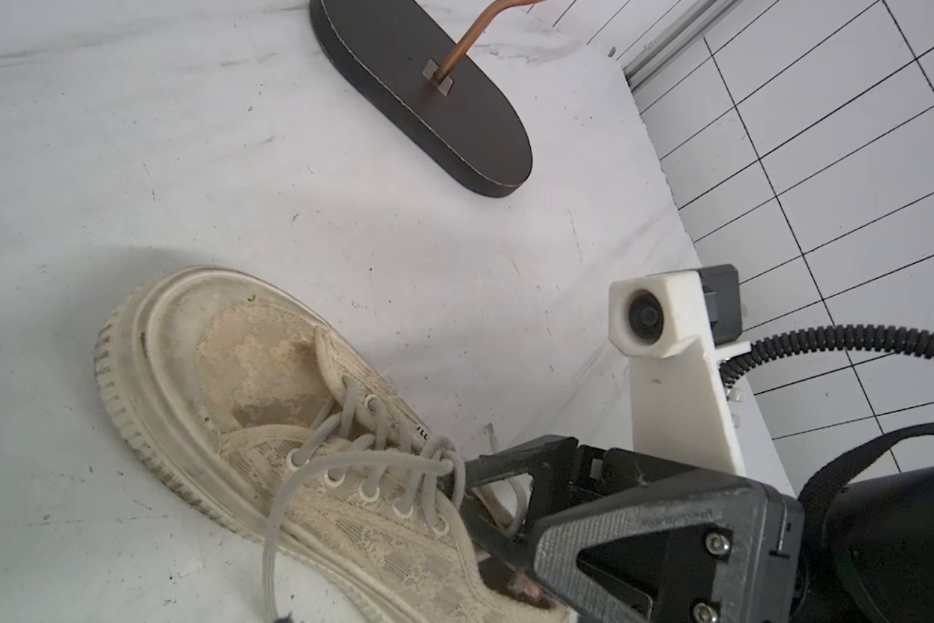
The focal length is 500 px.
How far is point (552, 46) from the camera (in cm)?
62.7
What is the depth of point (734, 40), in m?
0.692
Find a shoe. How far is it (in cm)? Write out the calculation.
Pixel: (246, 402)
Edge pixels: (255, 539), (414, 413)
Apparent size = √((414 - 255)² + (539 - 413)²) = 203 px
Real size ≈ 8.4 cm
Depth = focal length · real size / apparent size = 500 · 8.4 / 203 = 20.7 cm
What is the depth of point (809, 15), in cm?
62.8
